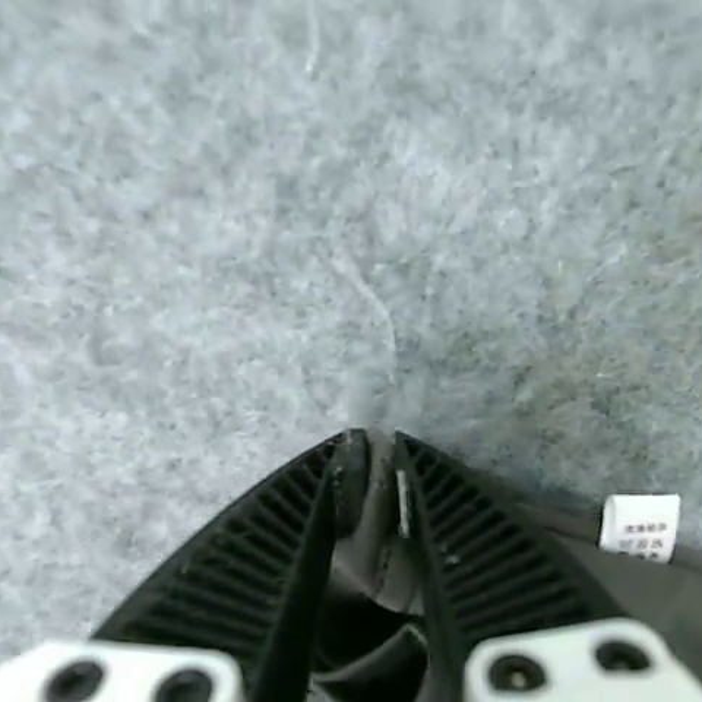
### What's the actual width across the white label, in centimeters? Reply in plain English.
1.6 cm or so.

### what is distance of the grey table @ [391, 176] to the camera
[centimeters] Reply in plain English.
Around 11.1 cm.

### Estimate the distance that separates the white label @ [638, 528] and the grey table. [centimeters] Reply in plain English.
Around 8.8 cm, point to point.

